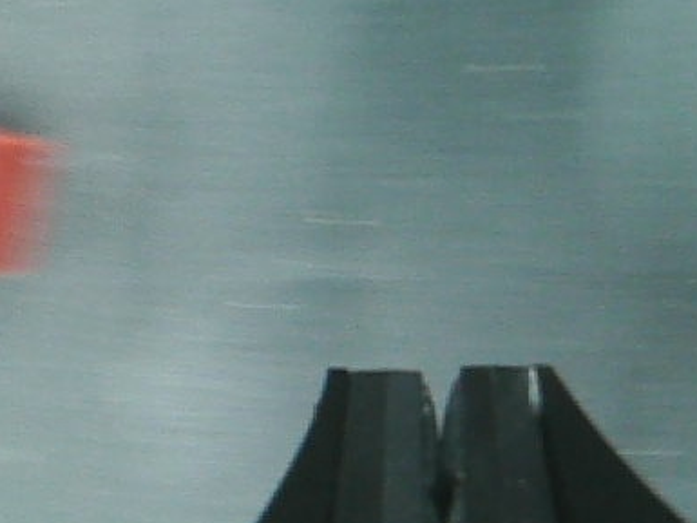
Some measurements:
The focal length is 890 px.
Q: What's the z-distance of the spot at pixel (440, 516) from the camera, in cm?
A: 9.2 centimeters
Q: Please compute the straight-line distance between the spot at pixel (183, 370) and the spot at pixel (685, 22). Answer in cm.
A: 14.8 centimeters
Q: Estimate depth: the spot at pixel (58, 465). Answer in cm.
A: 24.0 centimeters
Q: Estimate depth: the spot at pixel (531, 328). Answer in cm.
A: 21.1 centimeters
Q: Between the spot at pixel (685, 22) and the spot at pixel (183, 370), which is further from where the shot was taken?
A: the spot at pixel (183, 370)
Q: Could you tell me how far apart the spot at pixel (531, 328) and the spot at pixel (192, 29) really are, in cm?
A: 11.4 centimeters
